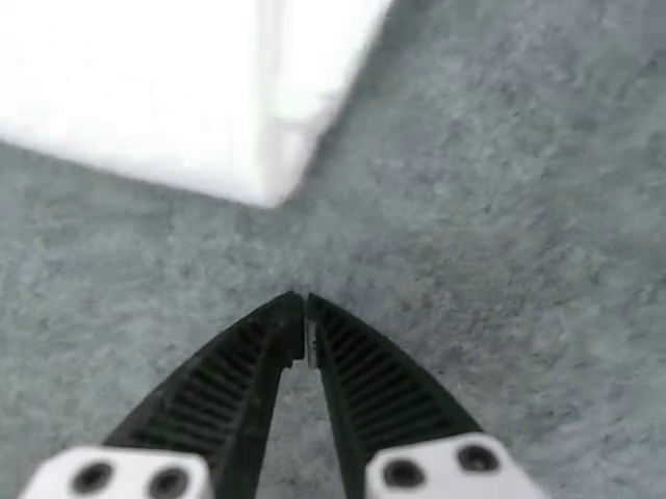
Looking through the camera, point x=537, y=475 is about 15.2cm away.
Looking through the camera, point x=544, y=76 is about 10.5cm away.
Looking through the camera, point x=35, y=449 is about 12.7cm away.
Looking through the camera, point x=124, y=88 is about 9.6cm away.
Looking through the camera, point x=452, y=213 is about 11.5cm away.
